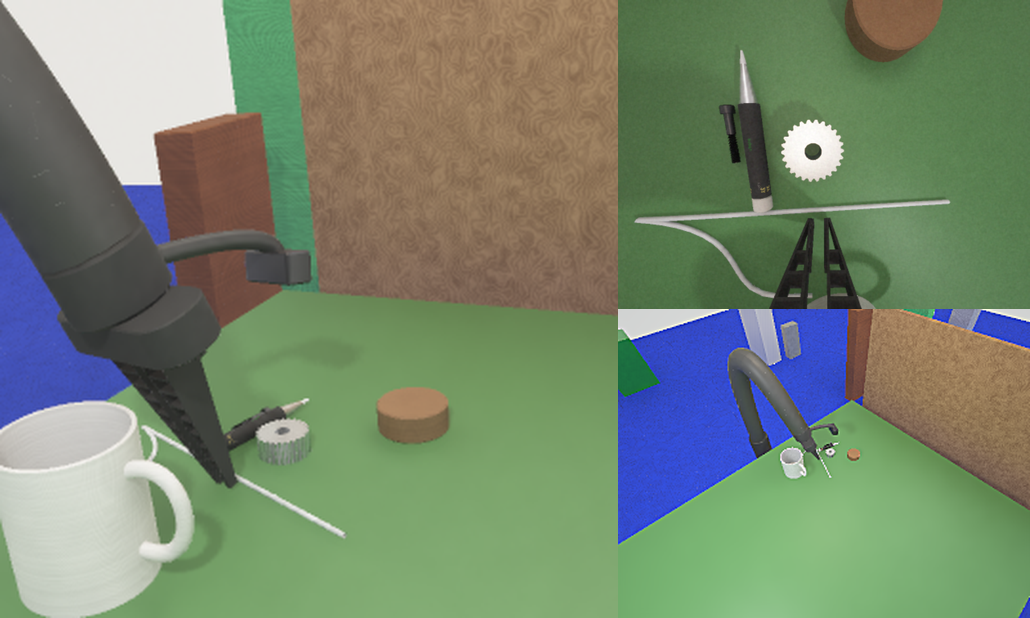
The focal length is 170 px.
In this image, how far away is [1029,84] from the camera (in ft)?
0.45

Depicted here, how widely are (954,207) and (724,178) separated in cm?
19.1

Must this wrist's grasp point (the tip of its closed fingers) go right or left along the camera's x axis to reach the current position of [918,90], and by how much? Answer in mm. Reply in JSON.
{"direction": "right", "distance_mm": 76}

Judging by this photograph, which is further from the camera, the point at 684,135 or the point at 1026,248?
the point at 1026,248

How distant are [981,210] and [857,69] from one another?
0.17 meters

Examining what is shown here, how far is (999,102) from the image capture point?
0.453 ft

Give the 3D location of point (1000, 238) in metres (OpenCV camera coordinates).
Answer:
(0.166, 0.079, 0.160)

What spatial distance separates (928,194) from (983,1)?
14.9 centimetres

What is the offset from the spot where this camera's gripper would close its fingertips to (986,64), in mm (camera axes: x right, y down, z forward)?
(129, -122, -3)

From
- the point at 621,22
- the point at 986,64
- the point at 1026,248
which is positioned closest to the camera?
the point at 621,22

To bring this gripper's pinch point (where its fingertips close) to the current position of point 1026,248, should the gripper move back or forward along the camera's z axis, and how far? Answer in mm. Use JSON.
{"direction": "forward", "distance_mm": 31}

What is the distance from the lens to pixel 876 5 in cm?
9.7

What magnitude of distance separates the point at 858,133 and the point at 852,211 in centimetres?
6.3

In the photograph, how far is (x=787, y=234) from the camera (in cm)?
13.7

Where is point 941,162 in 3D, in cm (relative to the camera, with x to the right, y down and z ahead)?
(9.8, 0.6, 14.1)

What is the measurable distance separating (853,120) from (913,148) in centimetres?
5.5

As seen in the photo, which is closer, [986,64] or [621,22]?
[621,22]

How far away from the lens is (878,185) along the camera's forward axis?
0.14m

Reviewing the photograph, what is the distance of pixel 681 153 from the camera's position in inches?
4.68

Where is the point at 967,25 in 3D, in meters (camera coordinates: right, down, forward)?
(0.106, -0.095, 0.125)

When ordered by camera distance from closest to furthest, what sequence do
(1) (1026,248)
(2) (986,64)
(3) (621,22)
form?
(3) (621,22) → (2) (986,64) → (1) (1026,248)

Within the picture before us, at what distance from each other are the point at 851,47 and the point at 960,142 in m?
0.12

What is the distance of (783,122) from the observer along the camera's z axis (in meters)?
0.12

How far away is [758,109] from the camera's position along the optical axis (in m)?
0.11

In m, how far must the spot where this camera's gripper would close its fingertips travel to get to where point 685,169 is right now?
0.10

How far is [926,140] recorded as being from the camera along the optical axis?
0.14 meters

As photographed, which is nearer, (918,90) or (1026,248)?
(918,90)
